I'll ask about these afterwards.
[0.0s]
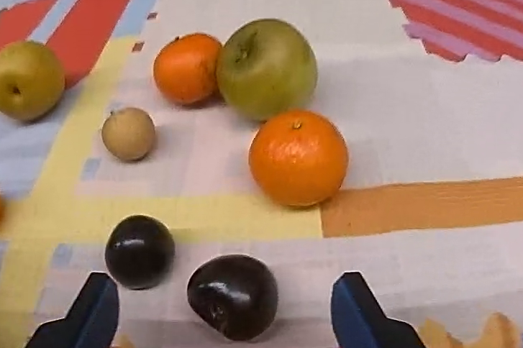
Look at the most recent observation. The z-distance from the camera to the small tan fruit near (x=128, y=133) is 205 mm.
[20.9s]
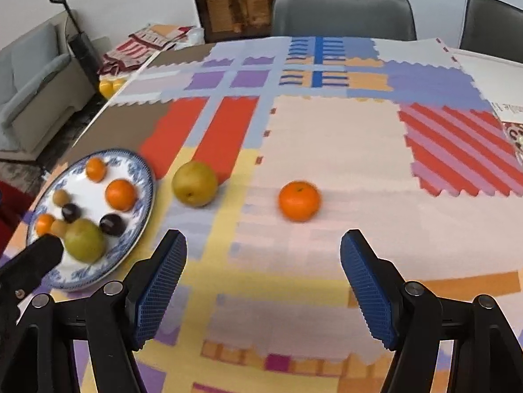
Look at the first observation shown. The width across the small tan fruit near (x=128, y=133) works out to 26 mm.
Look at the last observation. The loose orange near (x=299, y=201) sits 250 mm from the camera.
